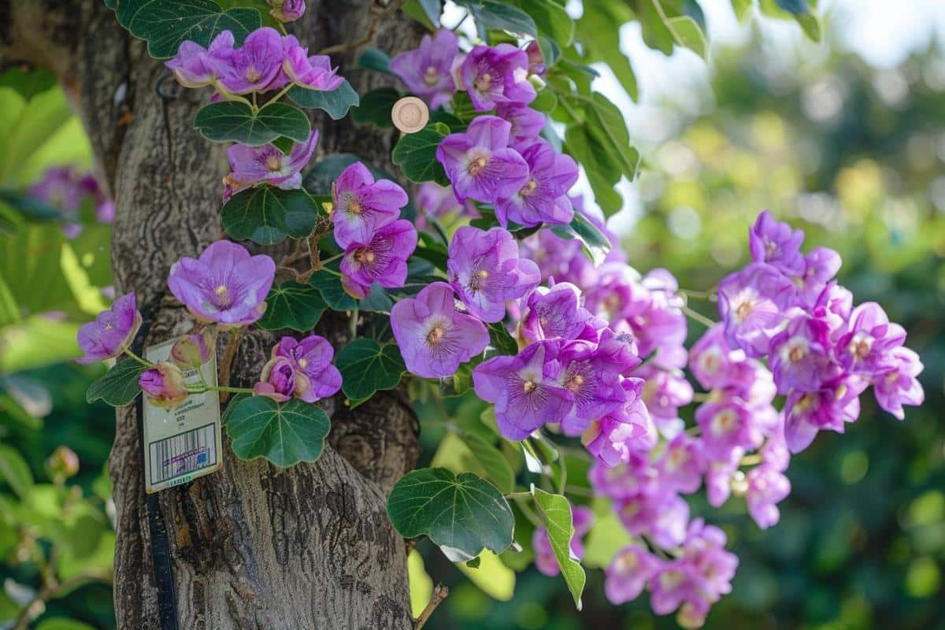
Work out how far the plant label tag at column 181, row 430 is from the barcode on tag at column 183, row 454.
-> 16 millimeters.
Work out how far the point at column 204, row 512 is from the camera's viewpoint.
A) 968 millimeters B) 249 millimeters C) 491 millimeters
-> A)
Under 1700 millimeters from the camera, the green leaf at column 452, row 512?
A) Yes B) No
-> A)
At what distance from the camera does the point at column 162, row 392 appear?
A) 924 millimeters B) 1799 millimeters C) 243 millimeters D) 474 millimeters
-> A)
